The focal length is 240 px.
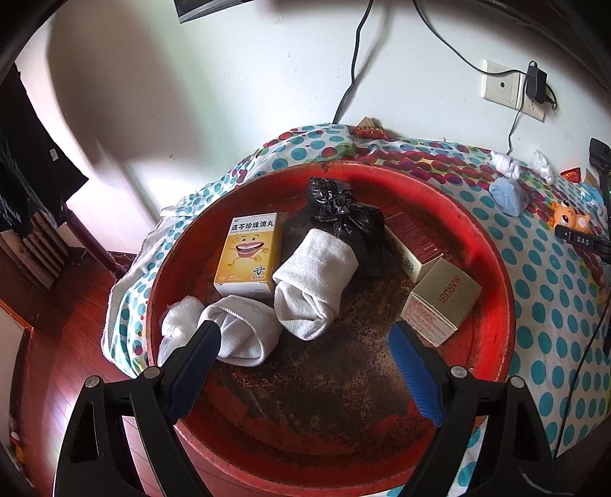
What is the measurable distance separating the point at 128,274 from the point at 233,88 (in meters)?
0.494

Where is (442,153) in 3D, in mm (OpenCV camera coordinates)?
(251, -194, 343)

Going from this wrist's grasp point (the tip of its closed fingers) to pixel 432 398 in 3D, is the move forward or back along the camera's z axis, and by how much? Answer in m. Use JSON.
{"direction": "back", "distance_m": 0.071}

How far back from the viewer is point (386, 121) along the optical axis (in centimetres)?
38.1

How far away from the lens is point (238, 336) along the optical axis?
0.149 m

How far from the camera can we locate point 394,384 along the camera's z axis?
0.491ft

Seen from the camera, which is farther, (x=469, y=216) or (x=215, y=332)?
(x=469, y=216)

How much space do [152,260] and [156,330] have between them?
408mm

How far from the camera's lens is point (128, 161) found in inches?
22.19

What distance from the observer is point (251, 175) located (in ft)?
1.125

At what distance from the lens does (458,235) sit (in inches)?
8.25

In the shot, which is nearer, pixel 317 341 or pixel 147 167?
pixel 317 341

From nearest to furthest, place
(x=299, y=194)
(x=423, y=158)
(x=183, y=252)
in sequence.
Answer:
1. (x=183, y=252)
2. (x=299, y=194)
3. (x=423, y=158)

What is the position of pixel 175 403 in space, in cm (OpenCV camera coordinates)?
(-4.2, 4.6, 5.7)

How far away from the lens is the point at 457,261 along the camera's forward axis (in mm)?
205

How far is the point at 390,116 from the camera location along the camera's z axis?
0.370 meters

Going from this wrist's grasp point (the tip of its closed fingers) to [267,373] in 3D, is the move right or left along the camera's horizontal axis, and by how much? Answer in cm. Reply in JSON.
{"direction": "left", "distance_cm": 2.9}

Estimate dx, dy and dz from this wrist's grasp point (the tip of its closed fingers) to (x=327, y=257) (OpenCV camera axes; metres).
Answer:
(0.016, -0.037, 0.037)

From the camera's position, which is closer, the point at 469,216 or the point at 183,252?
the point at 469,216

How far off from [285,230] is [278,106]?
30.8cm

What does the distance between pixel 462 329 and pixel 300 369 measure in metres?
0.142

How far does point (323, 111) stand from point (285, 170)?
0.724ft

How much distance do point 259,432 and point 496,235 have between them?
1.056 ft

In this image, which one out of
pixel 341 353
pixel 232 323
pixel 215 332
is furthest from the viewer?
pixel 341 353

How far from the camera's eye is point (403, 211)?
10.23 inches

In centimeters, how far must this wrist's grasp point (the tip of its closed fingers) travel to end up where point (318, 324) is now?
2.8

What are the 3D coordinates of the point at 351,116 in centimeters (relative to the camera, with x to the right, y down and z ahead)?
(9.0, -27.9, 39.1)
